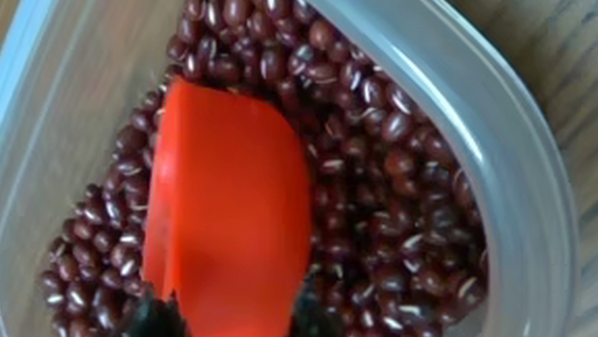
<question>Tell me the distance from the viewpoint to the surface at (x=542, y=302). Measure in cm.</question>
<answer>Approximately 9.4 cm.</answer>
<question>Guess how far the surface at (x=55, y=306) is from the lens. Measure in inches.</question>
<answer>Approximately 7.6 in.</answer>
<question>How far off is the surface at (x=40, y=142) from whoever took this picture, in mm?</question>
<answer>Approximately 160 mm.</answer>
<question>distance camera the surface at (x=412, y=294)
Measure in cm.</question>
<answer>Approximately 15.0 cm.</answer>
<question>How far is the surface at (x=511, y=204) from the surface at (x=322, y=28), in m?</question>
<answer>Approximately 0.063 m.</answer>
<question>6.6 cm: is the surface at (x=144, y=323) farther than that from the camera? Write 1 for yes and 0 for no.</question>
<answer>1</answer>
